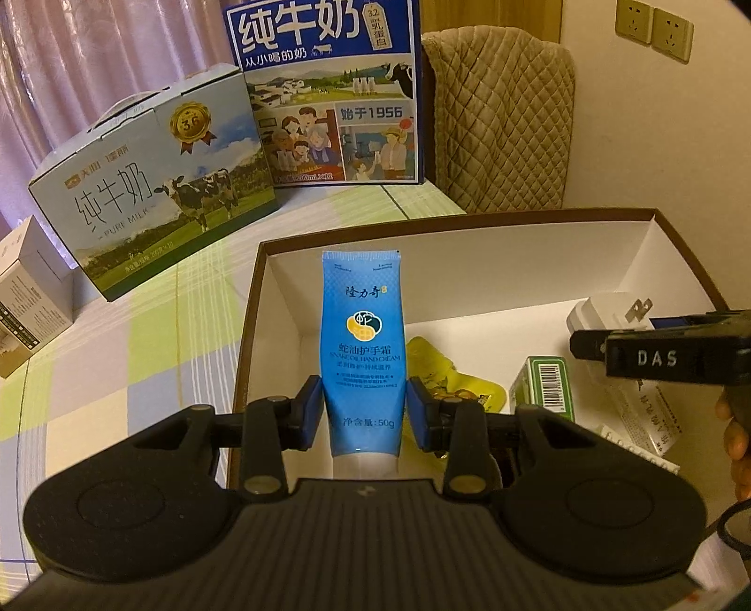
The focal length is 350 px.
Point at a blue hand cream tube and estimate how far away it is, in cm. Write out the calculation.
Pixel: (364, 359)
Edges: (320, 365), (405, 364)
Size in the image = sqrt((405 - 320)^2 + (365 - 364)^2) = 85 px
True size ≈ 3.9 cm
Depth = focal length * true size / size in the image = 350 * 3.9 / 85 = 16.1 cm
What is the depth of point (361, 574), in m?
0.040
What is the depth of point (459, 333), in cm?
30.8
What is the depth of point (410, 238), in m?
0.241
